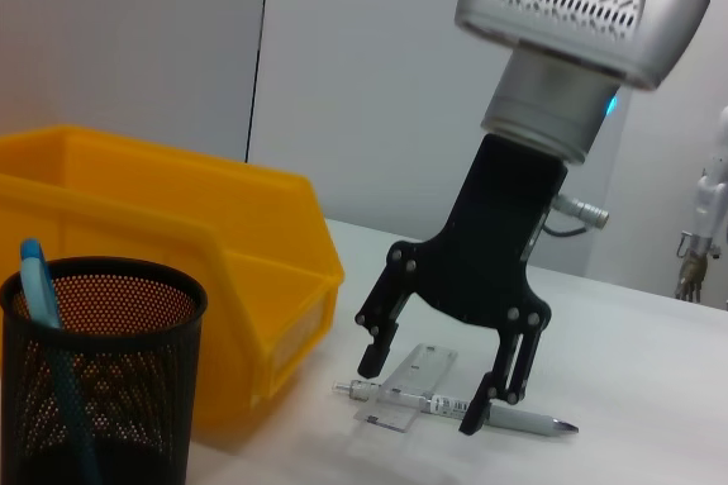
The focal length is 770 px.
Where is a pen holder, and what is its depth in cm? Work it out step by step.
Location: (99, 412)
Opposite edges: (1, 387), (194, 387)
Apparent span = 194 − 1 = 193 px
Physical span ≈ 7.6 cm
Depth = focal length × physical span ÷ apparent span = 770 × 7.6 ÷ 193 = 30.3 cm
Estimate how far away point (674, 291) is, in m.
2.373
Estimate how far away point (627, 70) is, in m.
0.295
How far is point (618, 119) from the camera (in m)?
0.820
